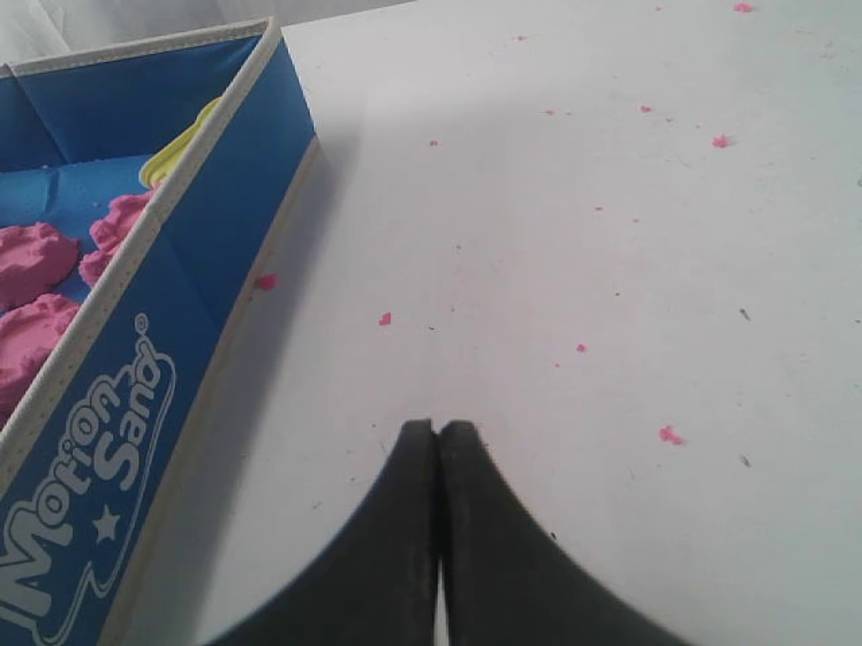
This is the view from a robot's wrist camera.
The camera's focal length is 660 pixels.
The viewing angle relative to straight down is 45 degrees.
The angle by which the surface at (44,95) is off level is 90 degrees.
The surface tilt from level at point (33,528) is 89 degrees.
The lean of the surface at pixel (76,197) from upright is 88 degrees.
